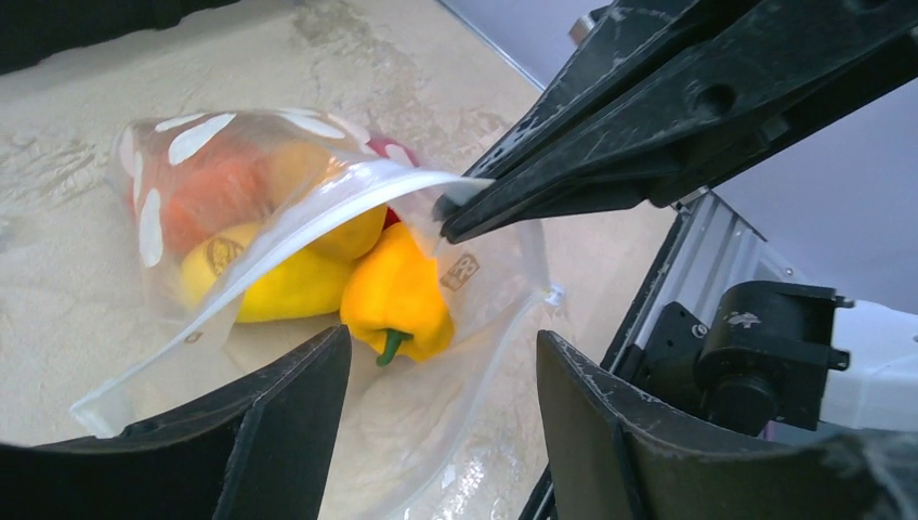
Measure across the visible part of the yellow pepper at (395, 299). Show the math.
Actual size ~ 7.4 cm
Endpoints: (363, 259), (439, 352)
Size in pixels = sqrt((439 - 363)**2 + (352 - 259)**2) = 120 px
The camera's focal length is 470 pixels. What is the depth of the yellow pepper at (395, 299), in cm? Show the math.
Depth = focal length * actual size / size in pixels = 470 * 7.4 / 120 = 29.0 cm
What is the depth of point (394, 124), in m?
0.432
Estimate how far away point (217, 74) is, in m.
0.382
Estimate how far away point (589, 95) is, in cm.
12.4
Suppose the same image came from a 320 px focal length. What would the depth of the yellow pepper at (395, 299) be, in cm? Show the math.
Depth = focal length * actual size / size in pixels = 320 * 7.4 / 120 = 19.7 cm
